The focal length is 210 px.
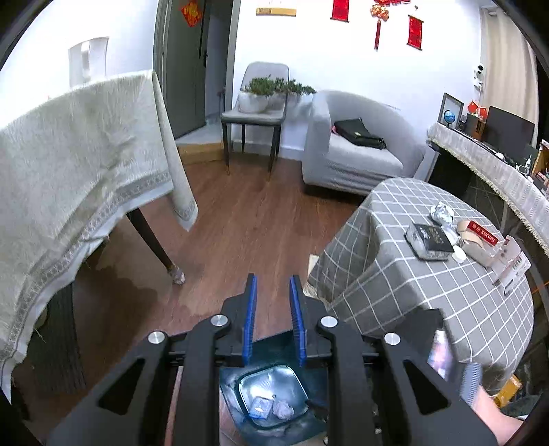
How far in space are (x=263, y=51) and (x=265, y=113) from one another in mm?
605

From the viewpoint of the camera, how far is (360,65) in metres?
1.16

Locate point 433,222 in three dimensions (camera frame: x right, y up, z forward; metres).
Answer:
(0.300, 0.009, 0.310)

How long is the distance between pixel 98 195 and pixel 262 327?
617 mm

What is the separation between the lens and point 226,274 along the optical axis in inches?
32.16

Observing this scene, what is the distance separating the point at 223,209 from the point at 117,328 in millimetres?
810

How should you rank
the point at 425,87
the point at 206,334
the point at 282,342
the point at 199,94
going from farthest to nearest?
the point at 199,94, the point at 425,87, the point at 282,342, the point at 206,334

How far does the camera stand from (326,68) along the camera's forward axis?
1238 mm

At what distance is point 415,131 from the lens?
3.281ft

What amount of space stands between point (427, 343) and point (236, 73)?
190.2 centimetres

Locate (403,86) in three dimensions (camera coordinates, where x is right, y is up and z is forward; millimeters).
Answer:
(1050, 1126, 1158)

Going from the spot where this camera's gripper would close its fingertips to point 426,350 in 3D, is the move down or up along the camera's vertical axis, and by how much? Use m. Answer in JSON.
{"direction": "down", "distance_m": 0.042}

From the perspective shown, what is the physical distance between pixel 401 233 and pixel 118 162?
1.671 ft

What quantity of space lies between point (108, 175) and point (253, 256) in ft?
2.23

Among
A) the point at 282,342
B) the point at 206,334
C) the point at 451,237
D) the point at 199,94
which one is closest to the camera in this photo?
the point at 206,334

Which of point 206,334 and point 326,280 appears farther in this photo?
point 326,280

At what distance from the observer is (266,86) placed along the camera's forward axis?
1.09 meters

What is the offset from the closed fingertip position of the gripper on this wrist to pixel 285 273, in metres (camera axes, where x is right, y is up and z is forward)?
(0.054, -0.153, 0.717)

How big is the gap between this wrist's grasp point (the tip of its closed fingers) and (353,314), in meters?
0.21

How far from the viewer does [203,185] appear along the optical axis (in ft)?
4.32

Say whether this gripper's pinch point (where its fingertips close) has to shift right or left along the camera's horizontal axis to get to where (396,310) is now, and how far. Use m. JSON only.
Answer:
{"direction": "right", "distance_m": 0.153}

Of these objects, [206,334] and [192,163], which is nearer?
[206,334]

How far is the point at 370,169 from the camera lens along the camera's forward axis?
1.08 metres

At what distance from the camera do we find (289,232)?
104.2cm

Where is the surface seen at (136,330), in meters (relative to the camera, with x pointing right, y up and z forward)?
(-0.484, -0.368, 0.569)

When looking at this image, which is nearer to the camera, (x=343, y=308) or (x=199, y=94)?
(x=343, y=308)

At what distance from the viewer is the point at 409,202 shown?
350 mm
